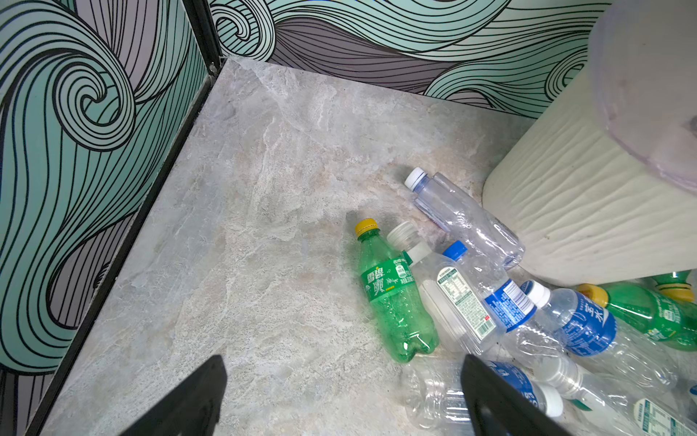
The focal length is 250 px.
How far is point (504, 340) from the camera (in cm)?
28.8
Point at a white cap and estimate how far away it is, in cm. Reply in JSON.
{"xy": [538, 293], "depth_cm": 30.9}
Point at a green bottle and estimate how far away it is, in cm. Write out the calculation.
Position in the image: (405, 323)
Edge pixels: (367, 297), (413, 280)
Apparent size = sqrt((413 - 367)^2 + (297 - 280)^2) = 49 px
Actual size ≈ 5.6 cm
Depth = focal length * actual size / apparent size = 250 * 5.6 / 49 = 28.6 cm
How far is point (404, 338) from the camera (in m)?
0.260
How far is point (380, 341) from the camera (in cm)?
30.5
